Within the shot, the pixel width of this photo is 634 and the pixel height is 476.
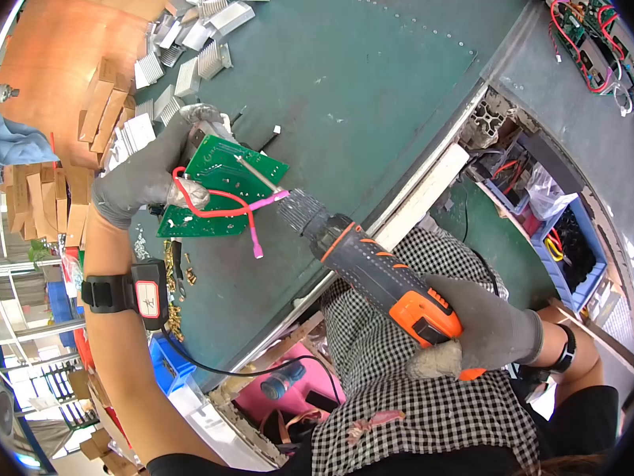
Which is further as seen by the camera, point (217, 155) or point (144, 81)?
point (144, 81)

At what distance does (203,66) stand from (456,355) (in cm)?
52.5

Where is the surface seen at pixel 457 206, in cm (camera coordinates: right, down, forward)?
(57.1, -12.4, 86.5)

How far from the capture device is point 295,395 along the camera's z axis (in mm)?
796

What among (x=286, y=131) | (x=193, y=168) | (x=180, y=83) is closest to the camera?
(x=193, y=168)

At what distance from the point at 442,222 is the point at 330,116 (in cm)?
79.1

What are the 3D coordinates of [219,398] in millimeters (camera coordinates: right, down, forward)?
(-208, 350, 415)

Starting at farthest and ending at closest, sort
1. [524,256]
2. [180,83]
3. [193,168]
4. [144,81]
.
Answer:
[524,256] > [144,81] > [180,83] > [193,168]

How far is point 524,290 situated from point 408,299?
990 millimetres

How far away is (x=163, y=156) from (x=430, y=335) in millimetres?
270

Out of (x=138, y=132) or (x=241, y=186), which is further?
(x=138, y=132)

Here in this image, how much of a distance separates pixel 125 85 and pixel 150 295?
66.3cm

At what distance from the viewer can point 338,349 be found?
0.475 meters

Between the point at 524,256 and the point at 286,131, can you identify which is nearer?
the point at 286,131

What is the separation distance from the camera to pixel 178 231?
233 millimetres

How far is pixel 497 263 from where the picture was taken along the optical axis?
2.643 ft

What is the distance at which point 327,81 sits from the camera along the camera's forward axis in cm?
27.4

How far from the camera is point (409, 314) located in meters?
0.156

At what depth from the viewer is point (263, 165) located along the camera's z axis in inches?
10.25

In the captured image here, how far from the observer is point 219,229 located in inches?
11.52

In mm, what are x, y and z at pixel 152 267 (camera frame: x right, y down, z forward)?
(-151, 29, 187)

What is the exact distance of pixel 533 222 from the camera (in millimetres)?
481

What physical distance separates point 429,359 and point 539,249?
59.2 cm
